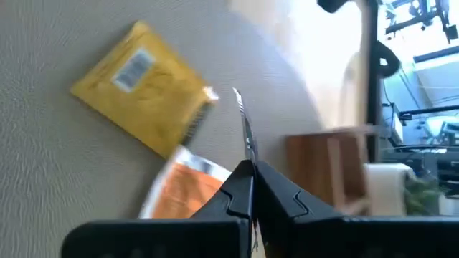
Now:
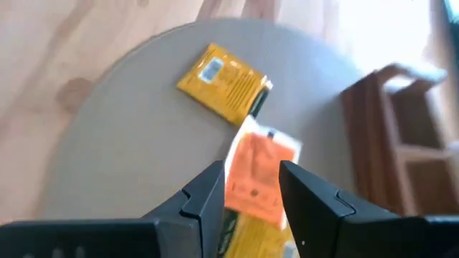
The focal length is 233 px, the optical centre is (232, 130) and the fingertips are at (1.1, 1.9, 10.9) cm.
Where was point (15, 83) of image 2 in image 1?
out of view
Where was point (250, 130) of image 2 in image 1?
[181, 162]
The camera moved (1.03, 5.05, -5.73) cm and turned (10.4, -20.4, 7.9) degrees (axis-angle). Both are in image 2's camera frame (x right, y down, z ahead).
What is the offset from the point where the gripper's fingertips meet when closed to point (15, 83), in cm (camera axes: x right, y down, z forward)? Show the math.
In image 1: out of view, so can't triangulate
Depth by eye ~ 16.6 cm
Right of the camera ~ -15.8 cm
Down from the camera ~ -3.4 cm
Offset = (right, down, depth) - fingertips = (-15.8, -3.4, 16.6) - (1.1, 1.9, 10.9) = (-16.9, -5.3, 5.7) cm
If I closed now, would that point be between the fingertips? no
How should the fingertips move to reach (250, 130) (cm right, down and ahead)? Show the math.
In image 1: (181, 162)
Lens distortion: small
Corrected for the turn = (181, 162) rotated by (-10.4, 20.4, -7.9) degrees = (273, 208)
Parallax in y = 208 - 130 = 78 px
Pixels from centre = 208 - 130 = 78 px
Depth = (focal length * move down - pixels from centre * move ahead) / parallax = (233 * 5.05 - 78 * (-5.73)) / 78 = (1176.65 - (-446.94)) / 78 = 1623.59 / 78 = 20.8 cm
Right of the camera = (x - centre x) * depth / focal length = (250 - 232) * 20.8 / 233 = 1.6 cm
Down from the camera = (y - centre y) * depth / focal length = (130 - 130) * 20.8 / 233 = 0.0 cm
Offset = (right, down, depth) - fingertips = (1.6, 0.0, 20.8) - (1.1, 1.9, 10.9) = (0.5, -1.9, 9.9) cm
If I closed now, would that point be between the fingertips? no
